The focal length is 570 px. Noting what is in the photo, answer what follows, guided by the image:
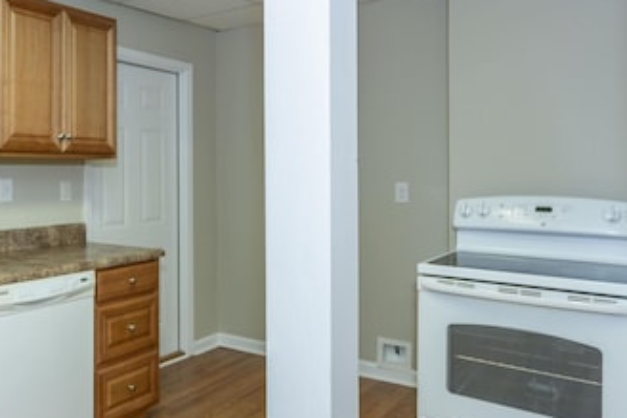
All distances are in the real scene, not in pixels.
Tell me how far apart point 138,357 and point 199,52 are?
2.23 meters

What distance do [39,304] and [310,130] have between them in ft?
5.65

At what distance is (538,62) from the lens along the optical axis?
3021 millimetres

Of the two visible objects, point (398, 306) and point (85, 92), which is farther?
point (398, 306)

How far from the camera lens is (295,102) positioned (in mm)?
1015

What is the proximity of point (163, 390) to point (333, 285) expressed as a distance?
2695mm

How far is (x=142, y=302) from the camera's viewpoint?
2.79m

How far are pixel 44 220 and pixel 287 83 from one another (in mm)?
2393

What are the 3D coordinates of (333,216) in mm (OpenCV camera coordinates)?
(27, 12, 1011)

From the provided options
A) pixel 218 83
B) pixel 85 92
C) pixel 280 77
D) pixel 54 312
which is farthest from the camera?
pixel 218 83

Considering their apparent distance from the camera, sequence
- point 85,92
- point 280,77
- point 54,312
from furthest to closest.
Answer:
point 85,92
point 54,312
point 280,77

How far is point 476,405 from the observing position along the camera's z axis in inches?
98.1

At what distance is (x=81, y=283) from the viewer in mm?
2393

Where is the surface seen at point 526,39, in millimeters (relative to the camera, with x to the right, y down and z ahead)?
(1007, -841, 3036)

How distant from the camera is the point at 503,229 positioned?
114 inches

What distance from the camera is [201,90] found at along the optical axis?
403 cm

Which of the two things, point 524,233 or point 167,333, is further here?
point 167,333

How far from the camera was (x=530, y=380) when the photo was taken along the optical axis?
2.42 meters

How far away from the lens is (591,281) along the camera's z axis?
2310 millimetres

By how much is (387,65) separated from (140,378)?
230 centimetres

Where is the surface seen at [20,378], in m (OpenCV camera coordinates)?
(-1.17, 0.68, 2.14)

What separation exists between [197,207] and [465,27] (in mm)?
2051

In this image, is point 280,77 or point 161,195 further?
point 161,195
